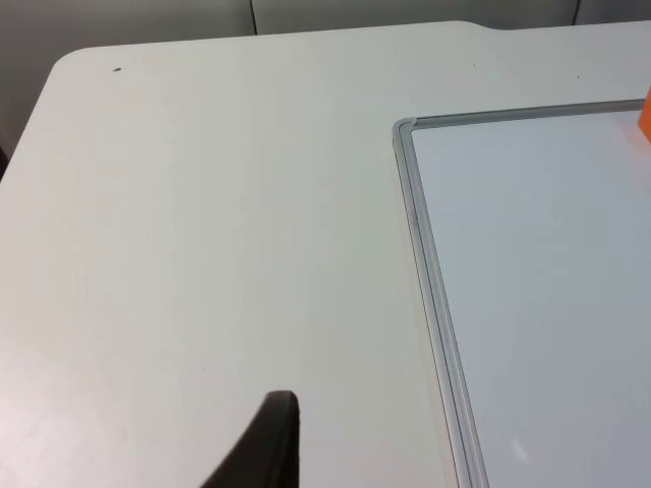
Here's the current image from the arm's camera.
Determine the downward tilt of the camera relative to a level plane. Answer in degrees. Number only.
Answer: 47
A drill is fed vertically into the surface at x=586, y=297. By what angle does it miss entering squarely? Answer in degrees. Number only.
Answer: 1
